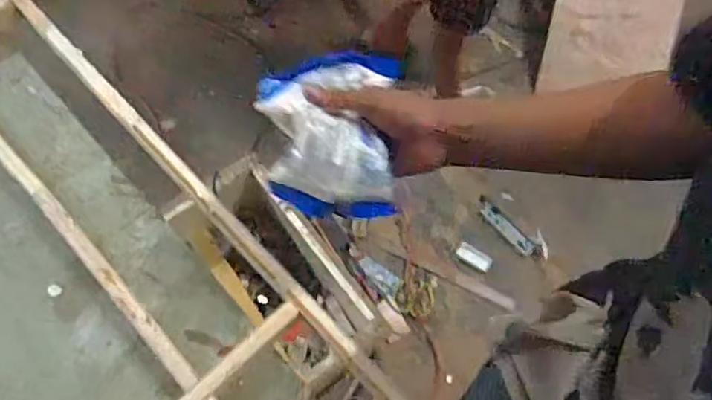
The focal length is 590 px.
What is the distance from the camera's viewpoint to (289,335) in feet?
2.037

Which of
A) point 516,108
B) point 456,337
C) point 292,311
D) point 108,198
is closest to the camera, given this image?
point 516,108

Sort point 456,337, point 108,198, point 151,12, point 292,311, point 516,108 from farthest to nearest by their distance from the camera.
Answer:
point 151,12 > point 456,337 > point 108,198 > point 292,311 > point 516,108

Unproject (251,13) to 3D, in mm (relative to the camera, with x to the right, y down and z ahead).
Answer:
(-345, -616, 1944)

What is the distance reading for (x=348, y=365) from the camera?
23.79 inches

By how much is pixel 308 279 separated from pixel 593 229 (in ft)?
2.530

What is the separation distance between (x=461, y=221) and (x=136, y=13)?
134.3 centimetres

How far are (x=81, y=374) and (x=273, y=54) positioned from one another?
1.590m

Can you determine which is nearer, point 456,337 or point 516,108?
point 516,108

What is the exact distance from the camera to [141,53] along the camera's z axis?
6.703 ft

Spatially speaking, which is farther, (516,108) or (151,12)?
(151,12)

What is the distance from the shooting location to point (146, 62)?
80.69 inches

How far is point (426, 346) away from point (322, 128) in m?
1.059

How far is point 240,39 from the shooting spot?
2.053m

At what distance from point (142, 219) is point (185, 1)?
158.9 cm

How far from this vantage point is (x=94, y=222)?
2.176 feet

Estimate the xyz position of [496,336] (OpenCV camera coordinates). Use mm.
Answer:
(354, 343, 1478)

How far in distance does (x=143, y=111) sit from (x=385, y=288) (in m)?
1.004

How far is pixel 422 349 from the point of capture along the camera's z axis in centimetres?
145.1

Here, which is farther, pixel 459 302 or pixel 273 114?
pixel 459 302

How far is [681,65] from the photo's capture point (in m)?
0.424

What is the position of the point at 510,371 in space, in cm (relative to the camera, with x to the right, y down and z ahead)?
(15.8, 17.5, 60.0)

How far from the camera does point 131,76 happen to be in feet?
6.626
